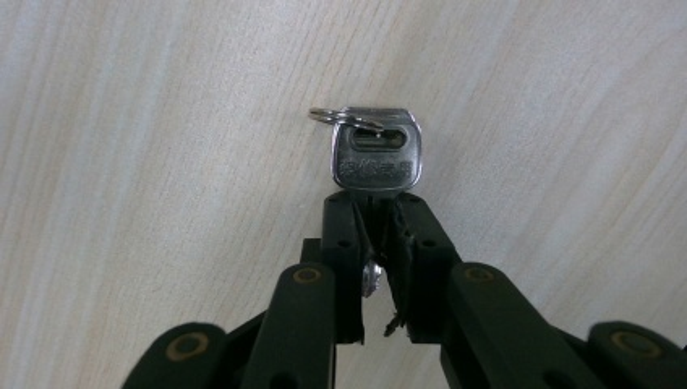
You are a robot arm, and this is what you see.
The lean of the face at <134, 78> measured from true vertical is 90 degrees.
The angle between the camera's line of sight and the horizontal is 76 degrees.
